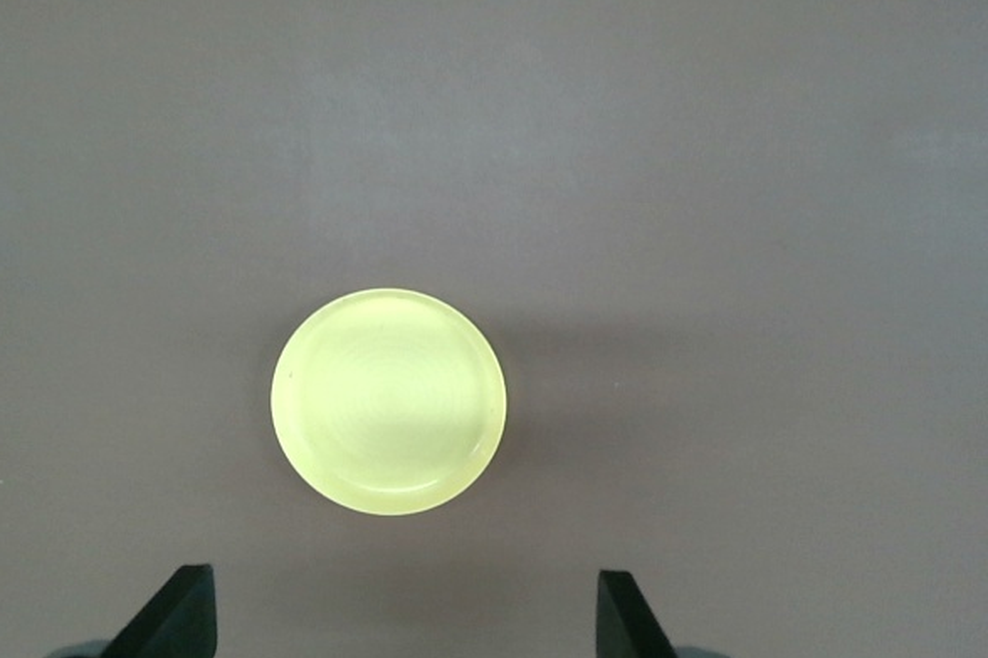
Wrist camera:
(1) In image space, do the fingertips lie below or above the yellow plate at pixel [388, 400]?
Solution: In the 2D image, the fingertips are below the yellow plate at pixel [388, 400].
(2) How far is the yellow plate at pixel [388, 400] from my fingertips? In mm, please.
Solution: It measures 367 millimeters.
